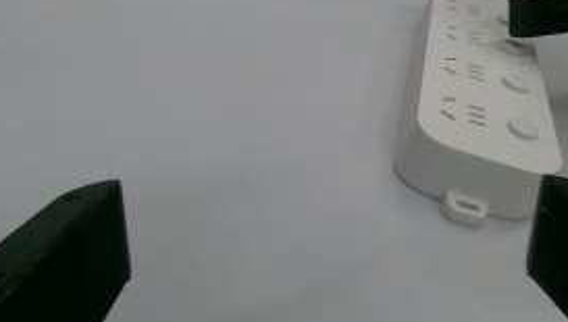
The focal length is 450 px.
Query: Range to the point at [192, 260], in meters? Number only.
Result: 0.169
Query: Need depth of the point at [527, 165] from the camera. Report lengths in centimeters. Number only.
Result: 19.4
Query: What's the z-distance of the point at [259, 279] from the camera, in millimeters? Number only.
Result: 168
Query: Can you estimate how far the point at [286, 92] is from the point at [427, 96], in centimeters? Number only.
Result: 7.7
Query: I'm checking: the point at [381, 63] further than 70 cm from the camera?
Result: no
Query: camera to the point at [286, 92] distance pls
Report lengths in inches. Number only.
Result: 10.0
